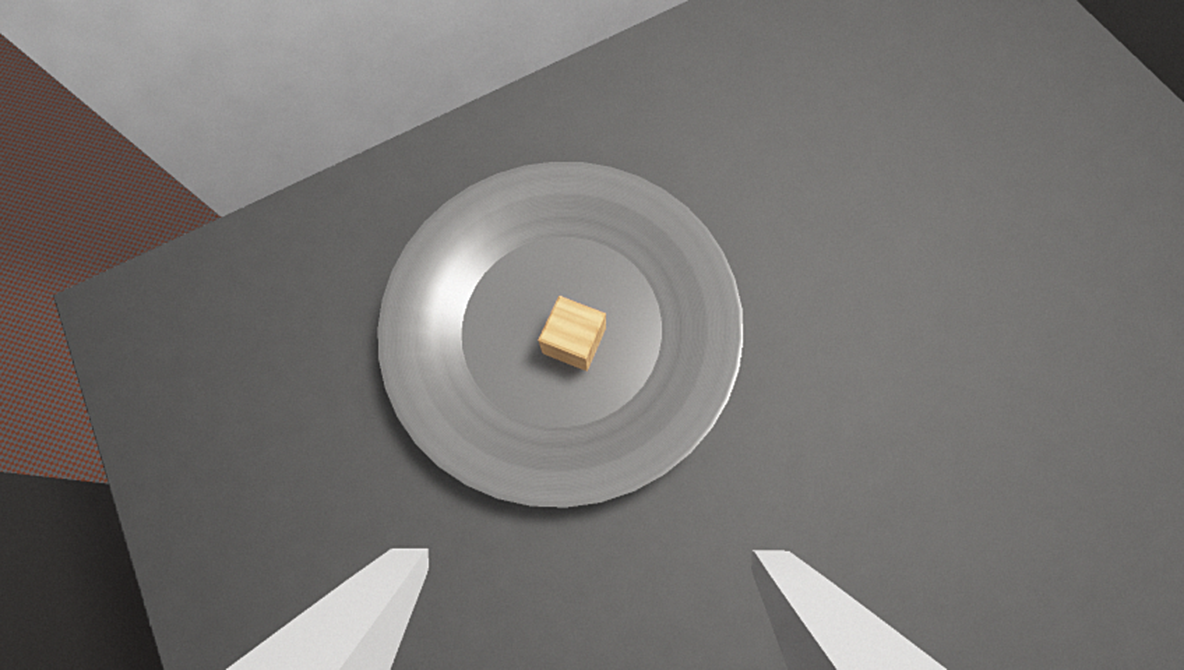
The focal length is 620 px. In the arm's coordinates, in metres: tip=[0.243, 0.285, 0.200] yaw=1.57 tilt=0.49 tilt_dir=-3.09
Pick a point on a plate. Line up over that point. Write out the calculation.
Plate: pixel (497, 311)
Spot straight below the gripper: (601, 545)
Error right in the image ≈ -0.068 m
Error up in the image ≈ 0.144 m
Image right, in the arm's axes = (cos(yaw), sin(yaw)) = (cos(1.57), sin(1.57)) = (0.001, 1.000)
Image up, in the arm's axes = (-sin(yaw), cos(yaw)) = (-1.000, 0.001)
Move = error right × image right + error up × image up = -0.068 × (0.001, 1.000) + 0.144 × (-1.000, 0.001) = (-0.144, -0.068) m
Target = tip + move = (0.243, 0.285) + (-0.144, -0.068) = (0.099, 0.217) m
Length of the move = √((-0.144)² + (-0.068)²) = 0.159 m
Lined up before moving (within 0.02 m)? 0.159 ≥ 0.02, so no
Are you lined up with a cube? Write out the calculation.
Cube: pixel (573, 332)
Spot straight below the gripper: (601, 545)
Error right in the image ≈ -0.016 m
Error up in the image ≈ 0.120 m
Image right, in the arm's axes = (cos(yaw), sin(yaw)) = (cos(1.57), sin(1.57)) = (0.001, 1.000)
Image up, in the arm's axes = (-sin(yaw), cos(yaw)) = (-1.000, 0.001)
Move = error right × image right + error up × image up = -0.016 × (0.001, 1.000) + 0.120 × (-1.000, 0.001) = (-0.120, -0.016) m
Target = tip + move = (0.243, 0.285) + (-0.120, -0.016) = (0.123, 0.269) m
Length of the move = √((-0.120)² + (-0.016)²) = 0.121 m
Lined up (within 0.02 m)? 0.121 ≥ 0.02, so no
